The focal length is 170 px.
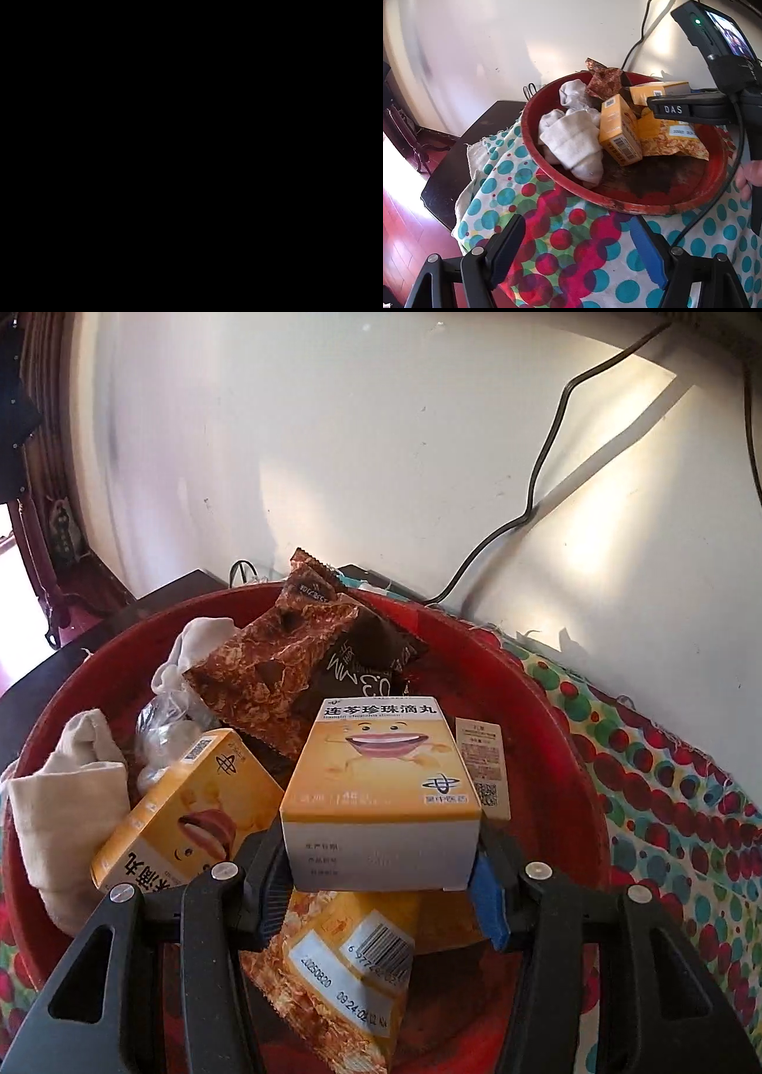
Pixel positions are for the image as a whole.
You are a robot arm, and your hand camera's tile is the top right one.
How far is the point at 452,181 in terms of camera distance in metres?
0.384

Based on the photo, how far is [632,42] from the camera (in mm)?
340

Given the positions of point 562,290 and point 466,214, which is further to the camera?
point 466,214

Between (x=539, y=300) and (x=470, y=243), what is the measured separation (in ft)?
0.334

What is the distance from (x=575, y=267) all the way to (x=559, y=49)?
504 mm

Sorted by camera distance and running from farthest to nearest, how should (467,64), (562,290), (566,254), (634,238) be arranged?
(467,64), (566,254), (562,290), (634,238)

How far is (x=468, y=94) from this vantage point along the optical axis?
700 mm

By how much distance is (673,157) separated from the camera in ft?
0.723

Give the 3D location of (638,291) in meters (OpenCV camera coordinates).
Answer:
(0.063, 0.129, 0.112)

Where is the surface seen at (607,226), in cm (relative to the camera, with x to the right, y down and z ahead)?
(3.6, 7.4, 16.1)

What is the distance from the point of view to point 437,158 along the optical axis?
3.322ft

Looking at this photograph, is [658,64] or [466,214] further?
[658,64]

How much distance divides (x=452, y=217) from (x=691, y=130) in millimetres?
492

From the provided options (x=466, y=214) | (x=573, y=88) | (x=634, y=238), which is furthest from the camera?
(x=573, y=88)

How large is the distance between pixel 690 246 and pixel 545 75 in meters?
0.557

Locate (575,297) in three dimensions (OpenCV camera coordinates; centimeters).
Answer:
(0.2, 13.0, 11.4)

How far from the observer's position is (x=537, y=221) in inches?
6.67

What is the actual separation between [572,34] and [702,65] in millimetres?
349

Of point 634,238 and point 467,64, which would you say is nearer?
point 634,238

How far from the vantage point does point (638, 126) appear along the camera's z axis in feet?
0.743

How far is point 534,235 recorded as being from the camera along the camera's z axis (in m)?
0.159

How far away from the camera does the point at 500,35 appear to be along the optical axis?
431 mm

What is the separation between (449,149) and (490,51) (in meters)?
0.941
